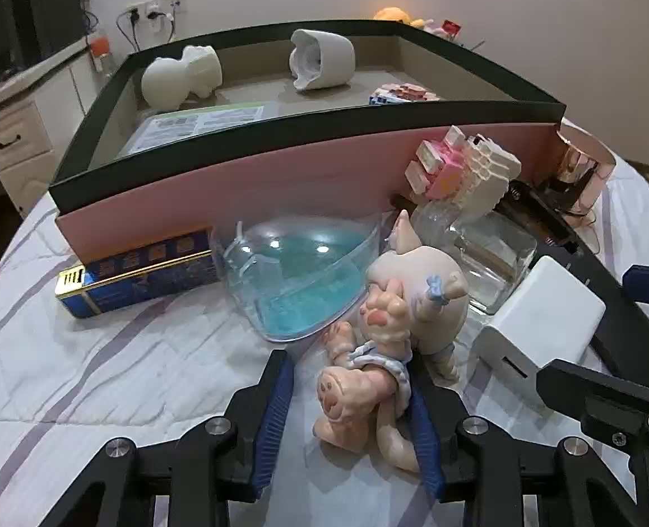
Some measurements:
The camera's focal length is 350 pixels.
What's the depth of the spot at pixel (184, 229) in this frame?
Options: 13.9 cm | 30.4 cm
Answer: 13.9 cm
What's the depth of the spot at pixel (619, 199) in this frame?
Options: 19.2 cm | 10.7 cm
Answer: 19.2 cm
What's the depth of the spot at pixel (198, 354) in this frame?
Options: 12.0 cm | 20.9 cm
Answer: 12.0 cm
